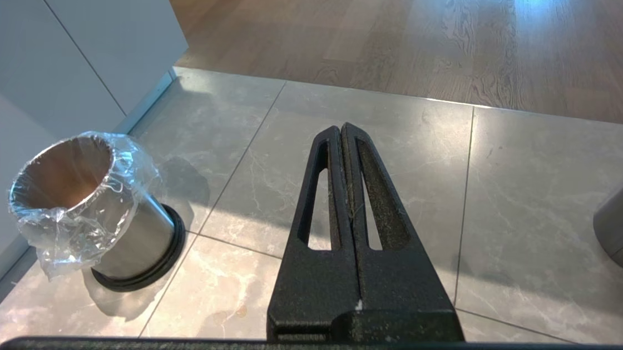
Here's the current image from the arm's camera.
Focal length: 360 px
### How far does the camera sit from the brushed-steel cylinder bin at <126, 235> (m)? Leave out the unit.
0.689

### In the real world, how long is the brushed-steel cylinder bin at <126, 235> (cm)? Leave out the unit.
34.8

